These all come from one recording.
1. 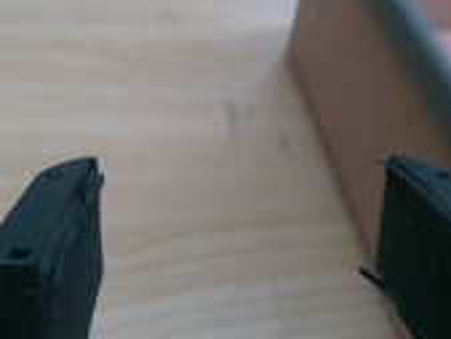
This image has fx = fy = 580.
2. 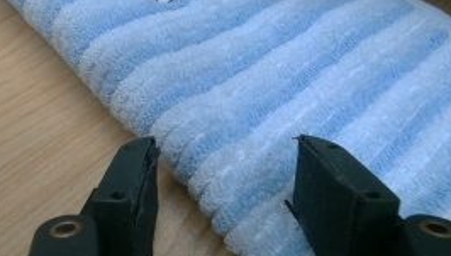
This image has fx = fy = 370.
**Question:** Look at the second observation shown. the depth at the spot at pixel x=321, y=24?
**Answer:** 14.9 cm.

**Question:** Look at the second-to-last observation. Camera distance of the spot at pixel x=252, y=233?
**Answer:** 22.4 cm.

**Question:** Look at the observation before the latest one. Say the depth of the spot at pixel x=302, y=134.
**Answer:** 26.5 cm.

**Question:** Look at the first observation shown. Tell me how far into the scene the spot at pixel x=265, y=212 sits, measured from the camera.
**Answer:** 23.2 cm.

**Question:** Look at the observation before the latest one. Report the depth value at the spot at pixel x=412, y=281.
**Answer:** 9.4 cm.

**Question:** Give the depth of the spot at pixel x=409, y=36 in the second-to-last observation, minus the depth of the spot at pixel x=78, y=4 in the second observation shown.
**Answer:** 4.7 cm.

